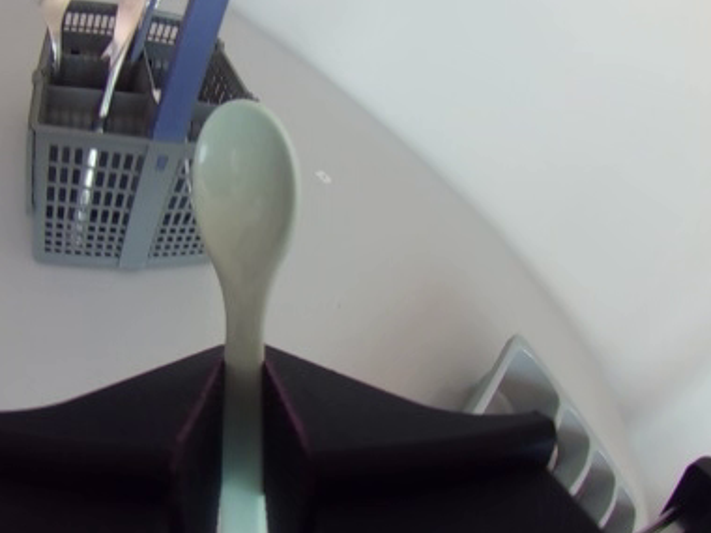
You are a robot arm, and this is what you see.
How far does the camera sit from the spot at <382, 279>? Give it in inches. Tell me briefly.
The spot at <382, 279> lies at roughly 17.0 in from the camera.
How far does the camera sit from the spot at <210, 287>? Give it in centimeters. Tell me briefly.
Relative to the camera, the spot at <210, 287> sits at a depth of 30.8 cm.
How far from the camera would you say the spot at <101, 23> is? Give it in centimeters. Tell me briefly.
The range from the camera to the spot at <101, 23> is 29.3 cm.
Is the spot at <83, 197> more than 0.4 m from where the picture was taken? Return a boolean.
false
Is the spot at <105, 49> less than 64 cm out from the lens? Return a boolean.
true
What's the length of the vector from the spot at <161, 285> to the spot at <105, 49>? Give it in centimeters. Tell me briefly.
The distance separating the spot at <161, 285> and the spot at <105, 49> is roughly 20.0 cm.
